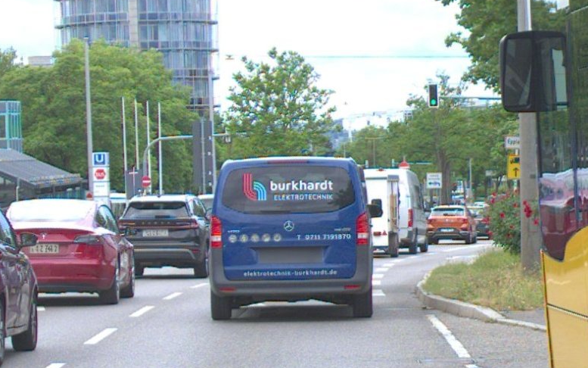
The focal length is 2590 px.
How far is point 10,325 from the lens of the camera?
2111 cm

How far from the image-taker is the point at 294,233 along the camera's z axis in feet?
95.2

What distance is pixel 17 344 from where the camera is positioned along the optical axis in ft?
69.6

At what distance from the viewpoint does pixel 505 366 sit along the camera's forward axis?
861 inches

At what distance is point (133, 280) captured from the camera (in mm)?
34637

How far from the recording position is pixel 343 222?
95.2 ft
